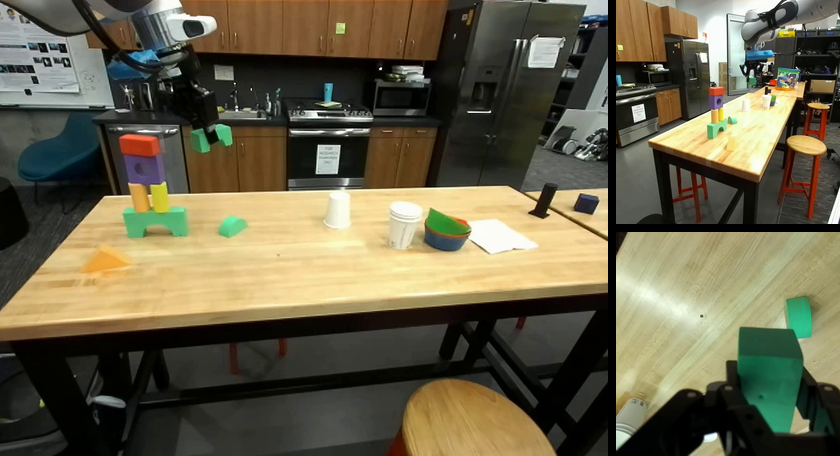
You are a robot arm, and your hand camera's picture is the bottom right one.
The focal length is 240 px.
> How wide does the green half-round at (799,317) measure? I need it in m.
0.043 m
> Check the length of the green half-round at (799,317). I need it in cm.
7.3 cm
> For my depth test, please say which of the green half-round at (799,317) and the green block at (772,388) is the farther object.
the green half-round
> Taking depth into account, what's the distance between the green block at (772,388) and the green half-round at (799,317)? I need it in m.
0.297 m
